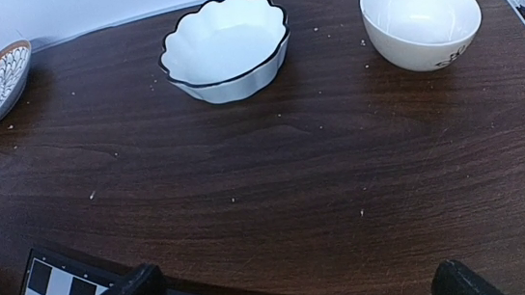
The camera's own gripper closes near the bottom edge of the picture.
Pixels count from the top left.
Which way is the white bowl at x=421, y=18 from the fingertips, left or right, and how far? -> 13.3 centimetres to the right.
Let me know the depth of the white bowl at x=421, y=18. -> 32.3 centimetres.
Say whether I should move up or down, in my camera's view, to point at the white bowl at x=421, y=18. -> Up.
